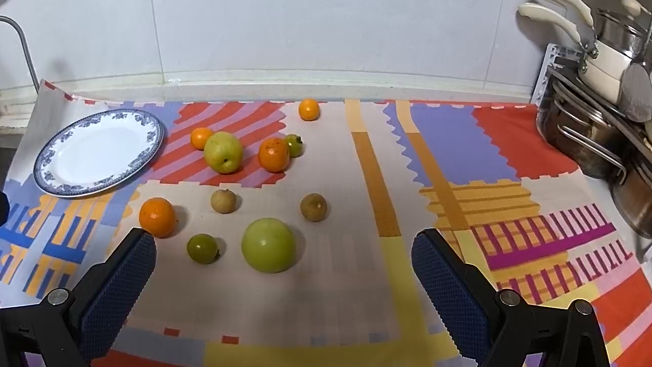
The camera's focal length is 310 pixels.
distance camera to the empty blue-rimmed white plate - 34.4cm
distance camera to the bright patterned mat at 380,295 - 23.9cm
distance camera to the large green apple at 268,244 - 25.1cm
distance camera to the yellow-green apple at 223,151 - 35.7cm
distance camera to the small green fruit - 26.2cm
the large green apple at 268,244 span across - 4.9cm
